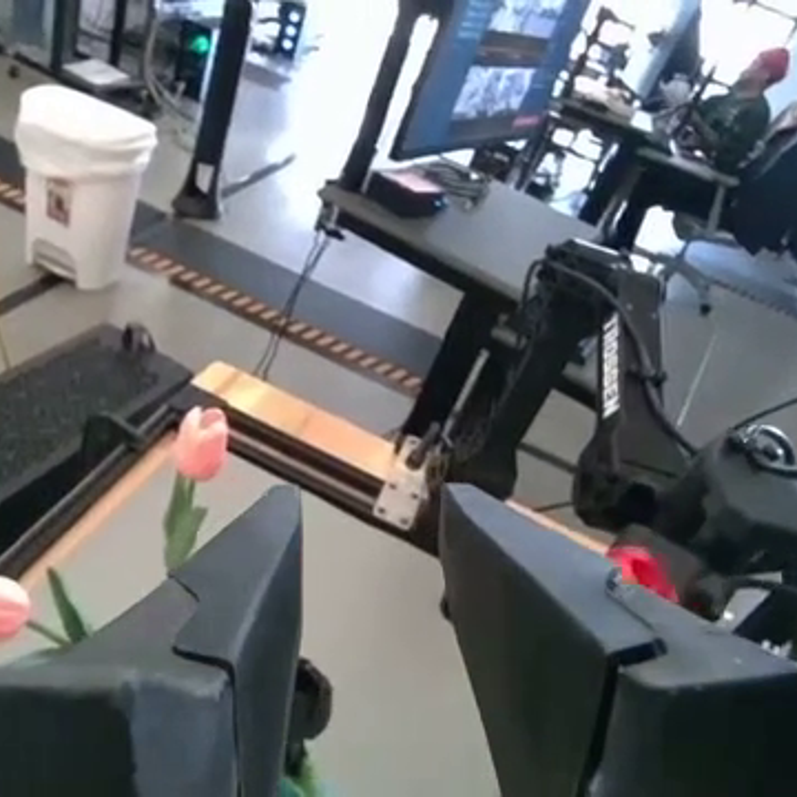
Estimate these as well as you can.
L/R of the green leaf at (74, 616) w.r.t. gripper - Left
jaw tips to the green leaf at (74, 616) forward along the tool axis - 10.0 inches
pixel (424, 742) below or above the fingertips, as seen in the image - Below
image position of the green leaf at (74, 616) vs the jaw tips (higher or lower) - Lower
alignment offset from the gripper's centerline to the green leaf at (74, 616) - Left 5.8 inches, down 8.0 inches
